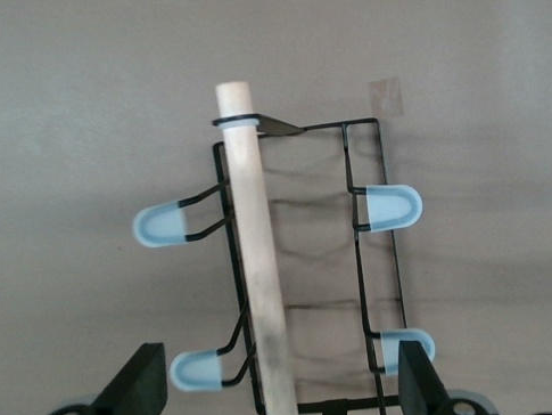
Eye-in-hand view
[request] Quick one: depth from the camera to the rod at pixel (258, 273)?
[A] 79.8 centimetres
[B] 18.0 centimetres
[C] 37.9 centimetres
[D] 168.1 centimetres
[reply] [B]
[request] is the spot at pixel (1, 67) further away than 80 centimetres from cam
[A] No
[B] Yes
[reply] [A]
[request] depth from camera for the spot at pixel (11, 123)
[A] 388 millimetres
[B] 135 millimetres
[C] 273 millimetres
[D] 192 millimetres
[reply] [A]
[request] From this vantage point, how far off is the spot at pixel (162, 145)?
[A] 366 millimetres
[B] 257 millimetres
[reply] [A]
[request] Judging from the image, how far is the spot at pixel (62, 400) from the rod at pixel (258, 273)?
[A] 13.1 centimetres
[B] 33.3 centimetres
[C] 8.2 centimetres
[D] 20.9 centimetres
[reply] [B]
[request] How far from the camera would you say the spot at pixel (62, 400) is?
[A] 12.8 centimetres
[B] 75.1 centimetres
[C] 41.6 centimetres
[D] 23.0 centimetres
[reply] [C]
